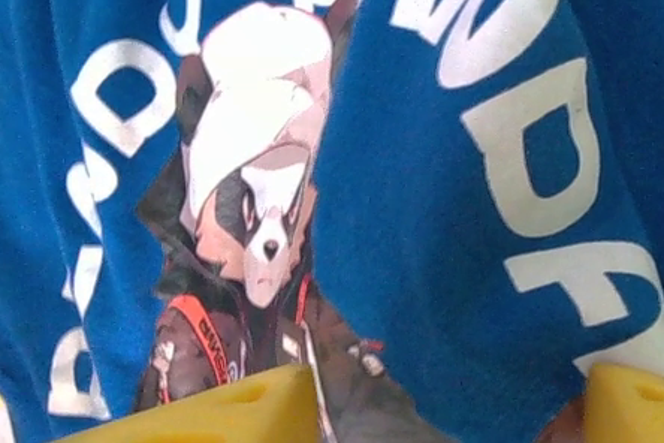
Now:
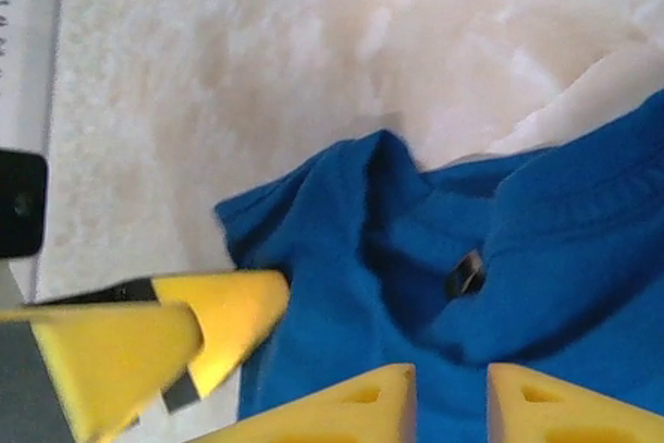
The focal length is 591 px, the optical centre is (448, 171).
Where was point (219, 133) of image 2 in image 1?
out of view
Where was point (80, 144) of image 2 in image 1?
out of view
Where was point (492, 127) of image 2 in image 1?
out of view
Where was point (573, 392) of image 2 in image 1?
on the gripper
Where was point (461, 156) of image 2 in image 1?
out of view
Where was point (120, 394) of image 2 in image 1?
out of view
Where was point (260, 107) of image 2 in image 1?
out of view
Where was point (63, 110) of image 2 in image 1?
out of view
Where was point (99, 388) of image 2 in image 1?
out of view
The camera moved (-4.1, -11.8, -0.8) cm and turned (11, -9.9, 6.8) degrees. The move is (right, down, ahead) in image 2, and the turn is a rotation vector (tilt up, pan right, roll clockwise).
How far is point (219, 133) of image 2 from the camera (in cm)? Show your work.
Same point in image 1: out of view, so can't triangulate
Estimated depth ~ 35.7 cm
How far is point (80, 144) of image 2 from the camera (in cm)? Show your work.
Same point in image 1: out of view, so can't triangulate
Estimated depth ~ 53.4 cm
